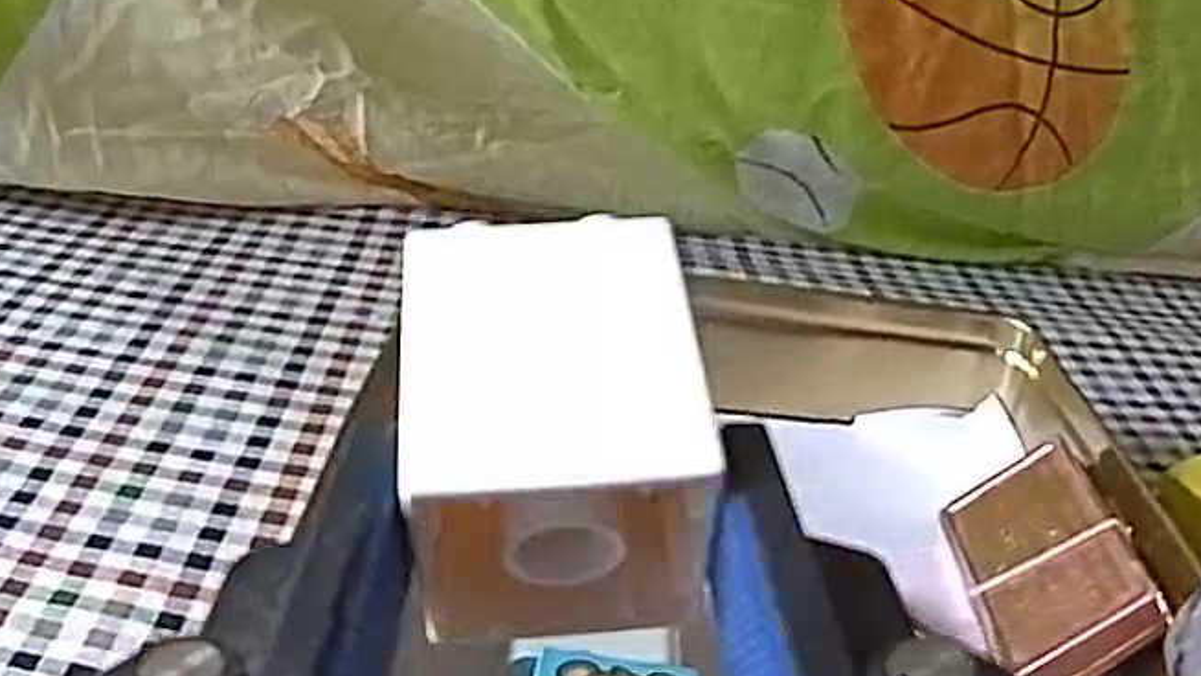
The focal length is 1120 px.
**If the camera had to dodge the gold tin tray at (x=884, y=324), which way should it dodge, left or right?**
left

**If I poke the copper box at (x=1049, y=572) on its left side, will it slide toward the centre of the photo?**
no

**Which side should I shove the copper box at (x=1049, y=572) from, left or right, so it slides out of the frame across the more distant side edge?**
right

